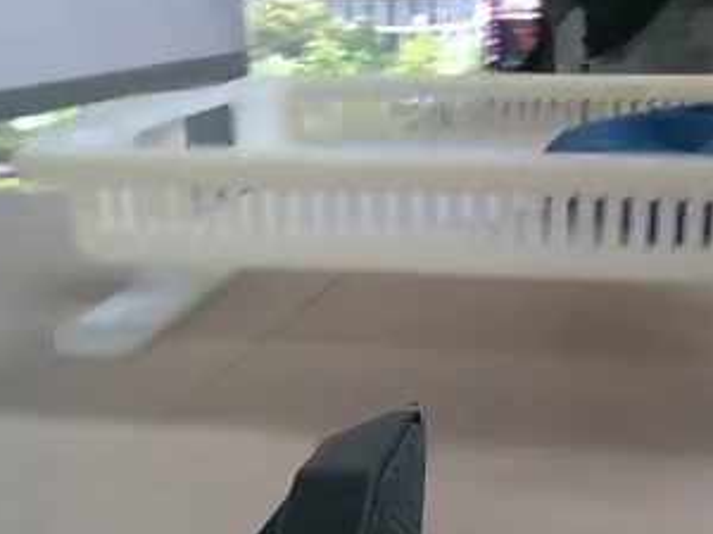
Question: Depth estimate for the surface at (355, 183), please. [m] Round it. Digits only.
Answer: 0.33

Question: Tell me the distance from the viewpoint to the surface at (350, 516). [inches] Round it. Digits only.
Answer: 3

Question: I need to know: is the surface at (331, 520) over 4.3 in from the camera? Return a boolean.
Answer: false

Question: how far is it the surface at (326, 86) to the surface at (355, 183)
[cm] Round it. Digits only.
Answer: 26

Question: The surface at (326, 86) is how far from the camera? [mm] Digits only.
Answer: 575

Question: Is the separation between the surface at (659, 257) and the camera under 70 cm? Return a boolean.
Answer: true

